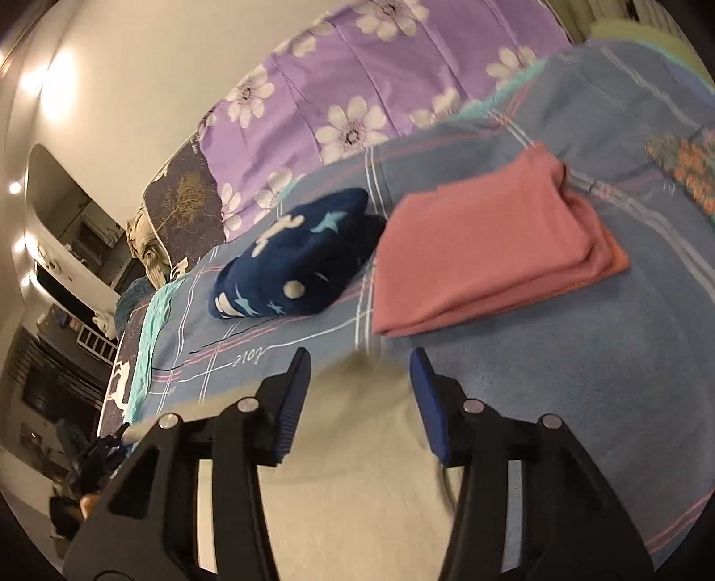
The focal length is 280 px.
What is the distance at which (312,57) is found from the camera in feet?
2.191

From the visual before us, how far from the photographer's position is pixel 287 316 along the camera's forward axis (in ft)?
1.186

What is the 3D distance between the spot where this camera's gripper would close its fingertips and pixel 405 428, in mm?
78

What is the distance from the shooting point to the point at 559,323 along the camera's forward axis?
15.1 cm

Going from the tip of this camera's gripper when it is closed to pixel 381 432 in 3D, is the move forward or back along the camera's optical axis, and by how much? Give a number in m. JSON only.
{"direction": "forward", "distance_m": 0.046}

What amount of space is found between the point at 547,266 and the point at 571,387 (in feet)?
0.265

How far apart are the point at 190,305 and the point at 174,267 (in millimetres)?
666

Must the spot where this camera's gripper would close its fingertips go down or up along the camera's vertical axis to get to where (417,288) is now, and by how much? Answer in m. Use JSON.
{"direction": "up", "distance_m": 0.032}

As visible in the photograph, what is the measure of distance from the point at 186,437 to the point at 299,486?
181 mm

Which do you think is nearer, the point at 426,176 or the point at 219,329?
the point at 426,176

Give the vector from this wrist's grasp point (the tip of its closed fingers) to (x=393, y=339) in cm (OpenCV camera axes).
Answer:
(3.0, 1.2, 10.1)

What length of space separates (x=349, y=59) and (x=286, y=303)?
0.806 meters

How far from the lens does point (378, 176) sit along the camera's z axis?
0.478 meters

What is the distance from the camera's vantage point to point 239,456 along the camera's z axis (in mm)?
55

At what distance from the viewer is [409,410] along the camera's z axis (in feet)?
0.562

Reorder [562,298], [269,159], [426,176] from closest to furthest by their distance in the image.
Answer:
1. [562,298]
2. [426,176]
3. [269,159]

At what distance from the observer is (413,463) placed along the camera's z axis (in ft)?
0.478

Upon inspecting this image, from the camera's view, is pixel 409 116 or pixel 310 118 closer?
pixel 409 116

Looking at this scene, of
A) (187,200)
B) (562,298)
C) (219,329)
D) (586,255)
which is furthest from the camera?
(187,200)

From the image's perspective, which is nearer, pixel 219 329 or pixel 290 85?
pixel 219 329

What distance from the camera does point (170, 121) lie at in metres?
0.888

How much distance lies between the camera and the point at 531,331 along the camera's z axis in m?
0.162

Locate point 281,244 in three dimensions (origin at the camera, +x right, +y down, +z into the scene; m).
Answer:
(-0.100, -0.050, 0.344)

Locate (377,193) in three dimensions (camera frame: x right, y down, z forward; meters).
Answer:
(0.033, -0.155, 0.456)

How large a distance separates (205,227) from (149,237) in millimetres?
434

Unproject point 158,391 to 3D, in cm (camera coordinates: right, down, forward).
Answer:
(-53.2, 29.0, 54.3)

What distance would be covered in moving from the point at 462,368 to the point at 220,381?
13.53 inches
